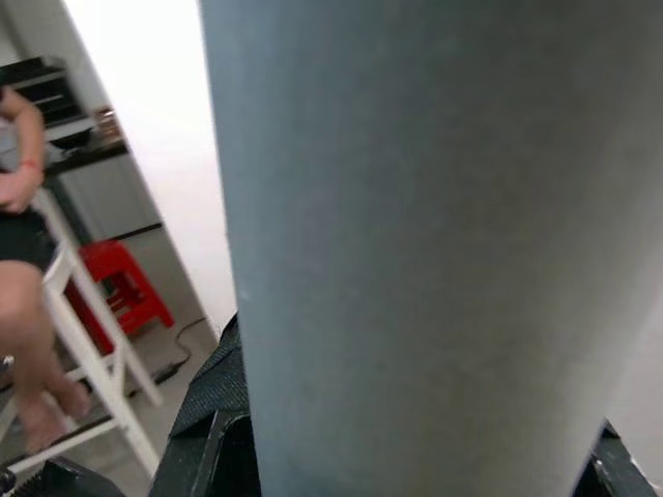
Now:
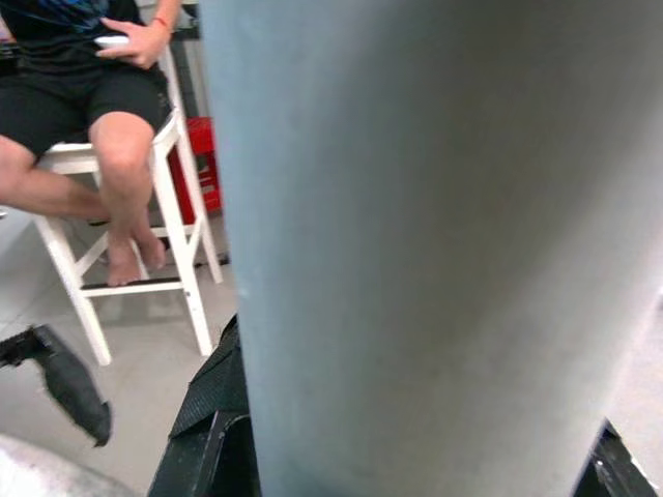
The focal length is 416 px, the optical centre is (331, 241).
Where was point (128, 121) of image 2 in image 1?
[7, 269]
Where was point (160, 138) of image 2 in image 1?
[49, 276]
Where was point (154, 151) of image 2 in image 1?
[46, 291]
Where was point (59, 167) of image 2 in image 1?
out of view
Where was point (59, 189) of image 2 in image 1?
out of view
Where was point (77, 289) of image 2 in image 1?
out of view
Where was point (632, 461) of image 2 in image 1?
on the gripper
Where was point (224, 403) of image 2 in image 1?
on the gripper
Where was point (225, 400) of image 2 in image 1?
on the gripper
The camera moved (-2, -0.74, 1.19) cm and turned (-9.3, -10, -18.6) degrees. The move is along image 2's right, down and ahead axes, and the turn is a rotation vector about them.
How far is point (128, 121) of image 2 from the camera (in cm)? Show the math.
In image 1: (7, 269)
Lens distortion: small
With the camera's turn undone = (7, 269) rotated by (9.3, 10, 18.6) degrees = (122, 118)
Disparity in x = 122 - 128 = -6 px, too small to triangulate
Estimated depth ≈ 89.2 cm
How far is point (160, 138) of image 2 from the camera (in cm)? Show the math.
In image 1: (49, 276)
Lens distortion: small
With the camera's turn undone = (49, 276) rotated by (9.3, 10, 18.6) degrees = (154, 136)
Disparity in x = 154 - 160 = -6 px, too small to triangulate
Estimated depth ≈ 97.8 cm
